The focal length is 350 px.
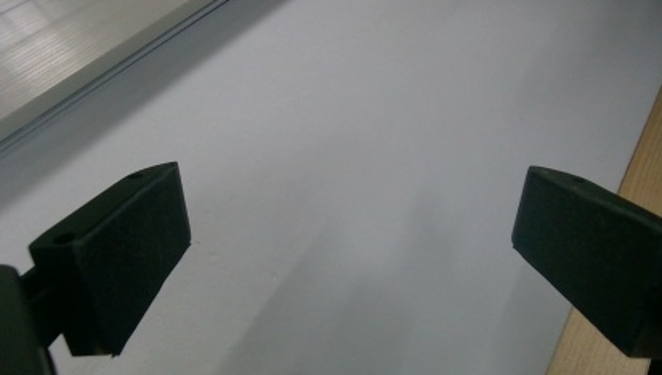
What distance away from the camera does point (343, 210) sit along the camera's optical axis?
0.154 meters

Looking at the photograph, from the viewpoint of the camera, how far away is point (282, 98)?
197 mm

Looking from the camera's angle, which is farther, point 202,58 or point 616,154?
point 202,58

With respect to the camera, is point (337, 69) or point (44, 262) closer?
point (44, 262)

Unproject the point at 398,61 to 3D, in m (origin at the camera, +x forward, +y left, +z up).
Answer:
(0.208, -0.040, 0.075)

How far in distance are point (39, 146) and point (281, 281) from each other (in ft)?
0.530

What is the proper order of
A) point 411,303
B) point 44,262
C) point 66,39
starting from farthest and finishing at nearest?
point 66,39, point 411,303, point 44,262

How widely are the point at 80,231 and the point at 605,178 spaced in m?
0.193

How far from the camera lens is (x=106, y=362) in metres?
0.124

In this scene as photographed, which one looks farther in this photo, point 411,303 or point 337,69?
point 337,69

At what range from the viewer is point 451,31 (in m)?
0.221

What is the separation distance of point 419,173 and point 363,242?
0.044 metres

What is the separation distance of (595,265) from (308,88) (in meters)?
0.164

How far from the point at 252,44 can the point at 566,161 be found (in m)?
0.194

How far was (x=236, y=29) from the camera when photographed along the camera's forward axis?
24.0cm

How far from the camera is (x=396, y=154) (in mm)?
169

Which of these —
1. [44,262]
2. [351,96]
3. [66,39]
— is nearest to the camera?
[44,262]

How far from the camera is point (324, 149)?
17.4 cm

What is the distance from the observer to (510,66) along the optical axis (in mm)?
200

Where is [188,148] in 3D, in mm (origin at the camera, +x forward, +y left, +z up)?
(181, 75, 21)

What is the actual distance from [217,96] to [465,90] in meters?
0.141

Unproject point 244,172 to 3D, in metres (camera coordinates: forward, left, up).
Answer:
(0.170, 0.042, 0.007)

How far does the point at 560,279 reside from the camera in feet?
0.250
